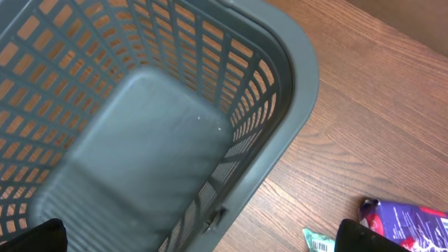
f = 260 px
Input: Looking through the wrist camera, do I go up or down to face the grey basket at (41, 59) head-on? Answer in a sentence.
Output: To aim directly at the grey basket, the end effector must shift, in its own camera frame, up.
Input: The purple packet — left of the gripper or not?
Output: No
Input: From the wrist camera view, is the grey basket on the gripper's left side?
Output: Yes
Input: How deep is the purple packet relative to the fingertips, in the gripper's pointing direction? Roughly is fine. Answer in a sentence.
Output: The gripper's remaining advance to be level with the purple packet is 218 millimeters.
